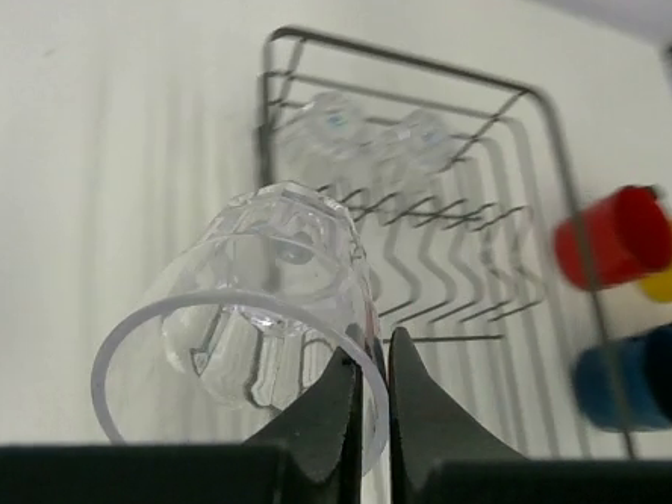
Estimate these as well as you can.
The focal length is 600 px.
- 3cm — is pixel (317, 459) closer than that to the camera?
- no
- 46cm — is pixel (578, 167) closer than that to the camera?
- no
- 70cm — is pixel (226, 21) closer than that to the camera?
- yes
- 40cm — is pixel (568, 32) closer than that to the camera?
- no
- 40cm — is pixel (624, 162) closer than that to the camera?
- no
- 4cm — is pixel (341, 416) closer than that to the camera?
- no
